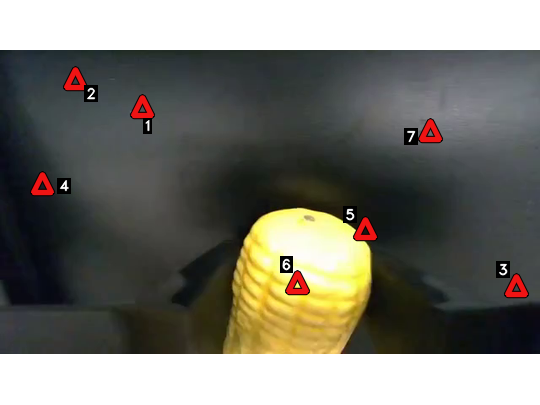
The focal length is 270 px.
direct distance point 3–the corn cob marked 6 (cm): 10
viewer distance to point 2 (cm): 10
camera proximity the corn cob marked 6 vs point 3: corn cob marked 6
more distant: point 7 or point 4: point 4
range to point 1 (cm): 10
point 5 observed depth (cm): 10
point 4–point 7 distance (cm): 15
